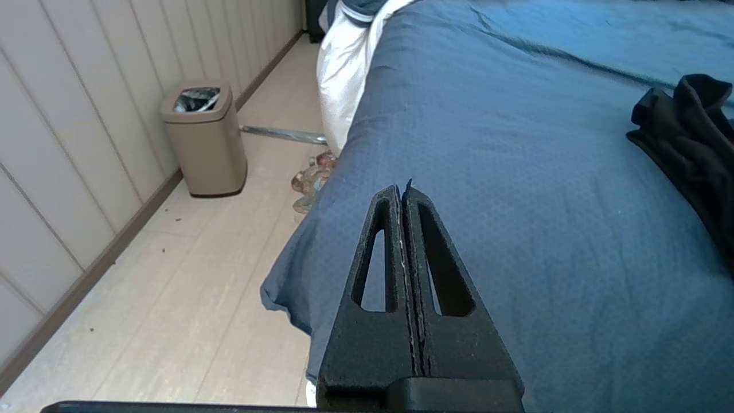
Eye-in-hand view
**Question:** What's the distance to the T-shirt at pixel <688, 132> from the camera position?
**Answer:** ~338 millimetres

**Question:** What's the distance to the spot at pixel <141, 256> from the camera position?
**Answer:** ~1135 millimetres

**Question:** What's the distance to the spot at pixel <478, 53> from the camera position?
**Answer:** ~557 millimetres

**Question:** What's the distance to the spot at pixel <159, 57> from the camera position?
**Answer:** ~1112 millimetres

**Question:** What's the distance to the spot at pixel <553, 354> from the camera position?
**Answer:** ~284 millimetres

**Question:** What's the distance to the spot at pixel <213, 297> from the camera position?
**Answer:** ~1052 millimetres

